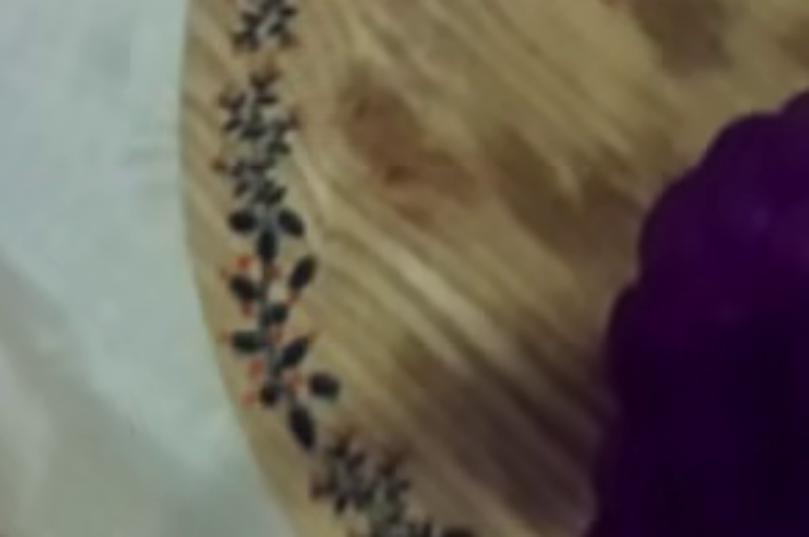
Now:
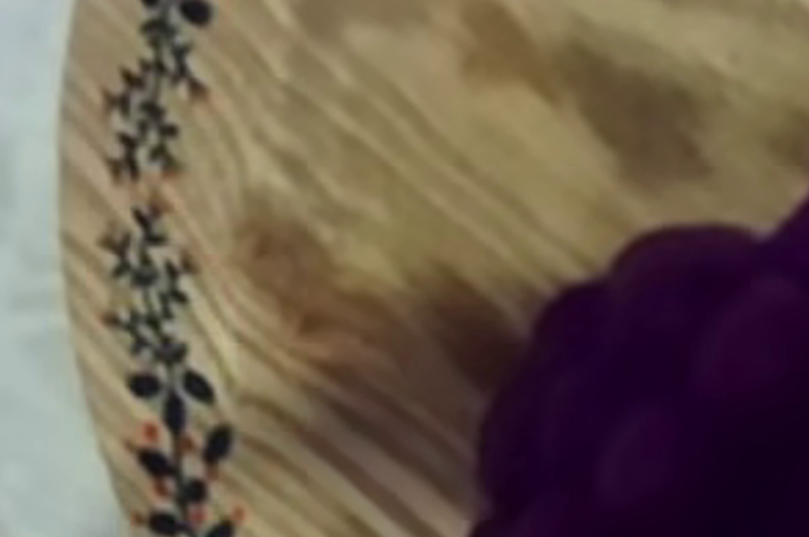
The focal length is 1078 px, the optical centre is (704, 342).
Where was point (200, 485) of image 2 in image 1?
[283, 308]
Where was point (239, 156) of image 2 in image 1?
[347, 35]
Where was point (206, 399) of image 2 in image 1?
[297, 234]
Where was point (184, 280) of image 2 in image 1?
[289, 135]
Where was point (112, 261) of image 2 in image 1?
[225, 117]
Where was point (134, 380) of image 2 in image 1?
[234, 218]
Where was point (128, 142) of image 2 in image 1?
[251, 19]
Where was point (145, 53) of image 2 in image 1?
out of view
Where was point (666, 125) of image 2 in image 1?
[699, 27]
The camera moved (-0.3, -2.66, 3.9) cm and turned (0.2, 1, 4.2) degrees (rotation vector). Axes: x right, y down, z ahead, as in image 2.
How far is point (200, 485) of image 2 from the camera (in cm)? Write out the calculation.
Same point in image 1: (283, 308)
Lens distortion: too large to triangulate
Depth by eye ≈ 18.7 cm
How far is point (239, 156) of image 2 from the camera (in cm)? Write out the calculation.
Same point in image 1: (347, 35)
Lens distortion: too large to triangulate
Depth by eye ≈ 17.7 cm
